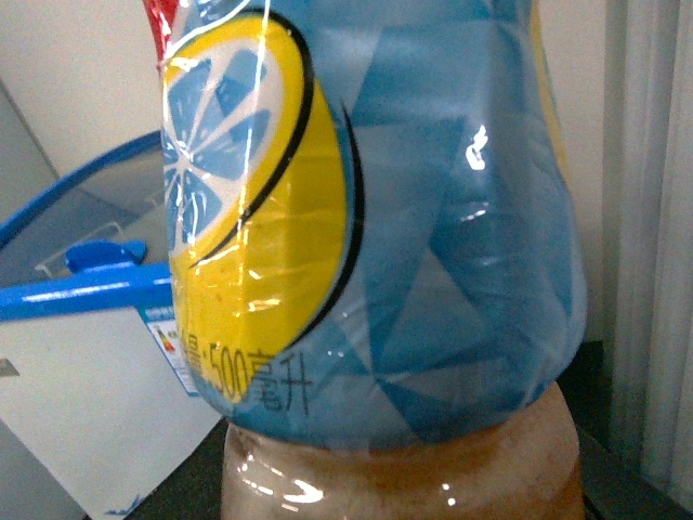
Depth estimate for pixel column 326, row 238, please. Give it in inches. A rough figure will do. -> about 3 inches
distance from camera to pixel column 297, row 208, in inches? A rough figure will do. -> about 3 inches
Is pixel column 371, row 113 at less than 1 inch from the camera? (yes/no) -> no
